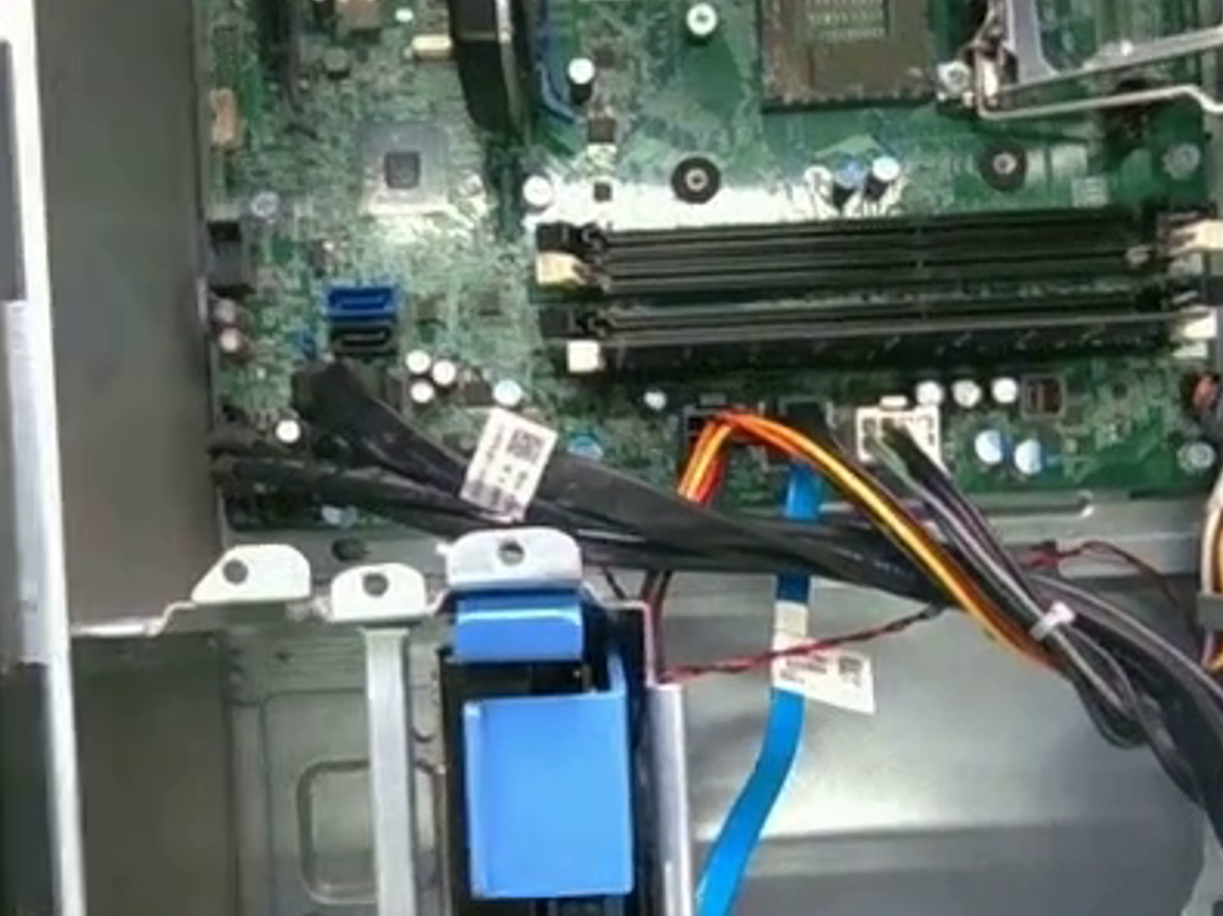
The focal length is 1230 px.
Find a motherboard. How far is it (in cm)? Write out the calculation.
Location: (608, 150)
Endpoints: (208, 179), (1205, 179)
Size in the image = 1205 − 208 = 997 px
Actual size ≈ 24.5 cm
Distance = focal length × actual size / size in the image = 1230 × 24.5 / 997 = 30.2 cm
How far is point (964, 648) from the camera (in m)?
0.319
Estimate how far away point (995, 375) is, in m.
0.297
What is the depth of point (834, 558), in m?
0.249
